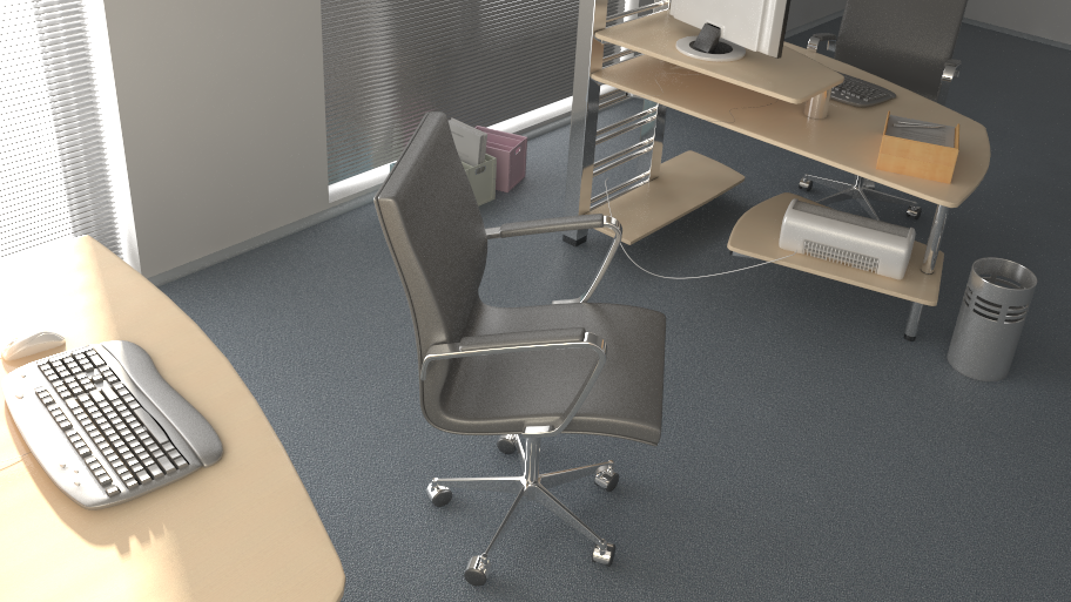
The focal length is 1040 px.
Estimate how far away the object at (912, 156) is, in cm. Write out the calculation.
Opposite edges: (879, 148), (956, 163)
Real size: about 24.8 cm
Size in the image = sqrt((956 - 879)^2 + (163 - 148)^2) = 78 px
Distance from the camera = focal length * real size / size in the image = 1040 * 24.8 / 78 = 330.7 cm
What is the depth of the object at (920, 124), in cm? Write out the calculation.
Opposite edges: (892, 123), (946, 126)
Real size: about 17.5 cm
Size in the image = sqrt((946 - 892)^2 + (126 - 123)^2) = 54 px
Distance from the camera = focal length * real size / size in the image = 1040 * 17.5 / 54 = 337.0 cm
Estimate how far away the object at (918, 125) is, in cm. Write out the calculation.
Opposite edges: (892, 124), (938, 125)
Real size: about 14.9 cm
Size in the image = sqrt((938 - 892)^2 + (125 - 124)^2) = 46 px
Distance from the camera = focal length * real size / size in the image = 1040 * 14.9 / 46 = 336.9 cm
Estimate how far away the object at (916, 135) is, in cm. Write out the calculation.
Opposite edges: (884, 129), (958, 144)
Real size: about 23.8 cm
Size in the image = sqrt((958 - 884)^2 + (144 - 129)^2) = 76 px
Distance from the camera = focal length * real size / size in the image = 1040 * 23.8 / 76 = 325.7 cm
